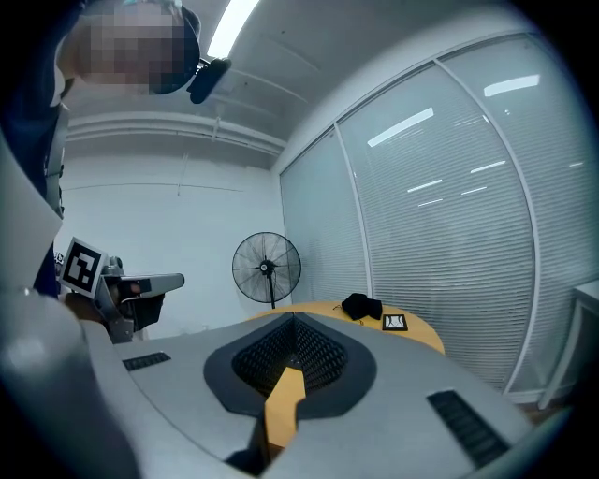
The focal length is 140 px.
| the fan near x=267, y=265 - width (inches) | 30 |
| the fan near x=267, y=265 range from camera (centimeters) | 143 |
